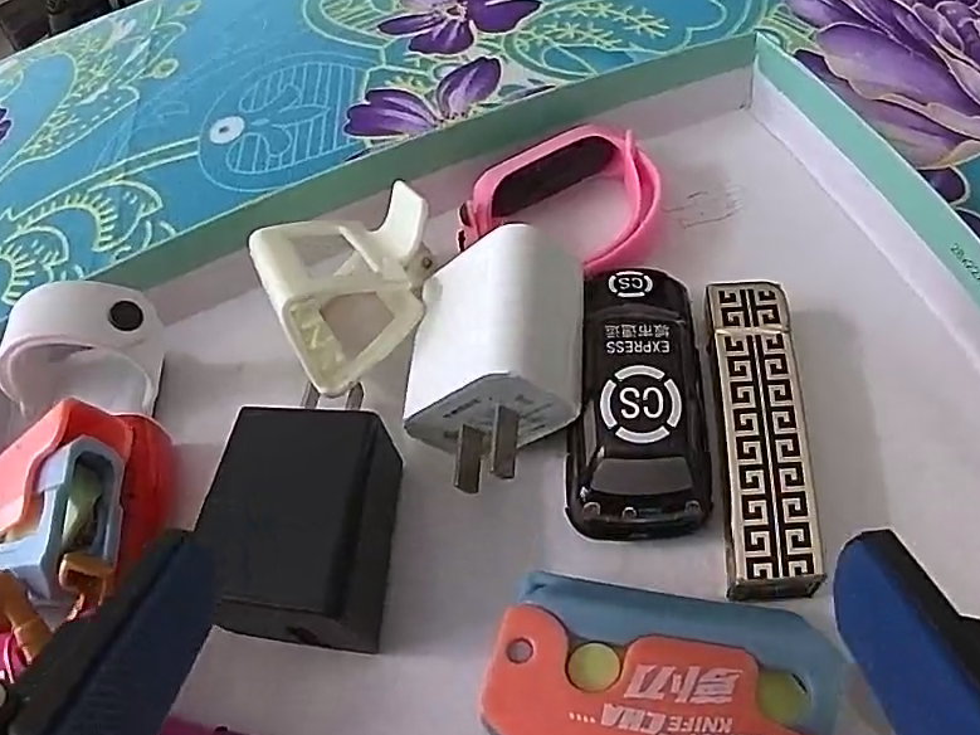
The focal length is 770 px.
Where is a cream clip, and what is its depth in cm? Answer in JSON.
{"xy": [342, 293], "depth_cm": 18.7}
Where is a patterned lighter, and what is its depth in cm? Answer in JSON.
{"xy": [764, 438], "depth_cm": 16.9}
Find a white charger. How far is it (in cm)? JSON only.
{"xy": [493, 337], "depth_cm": 16.6}
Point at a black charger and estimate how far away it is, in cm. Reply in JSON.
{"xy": [305, 526], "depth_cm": 15.7}
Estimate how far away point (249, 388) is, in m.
0.216
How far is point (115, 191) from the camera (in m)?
0.276
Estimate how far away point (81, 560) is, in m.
0.144
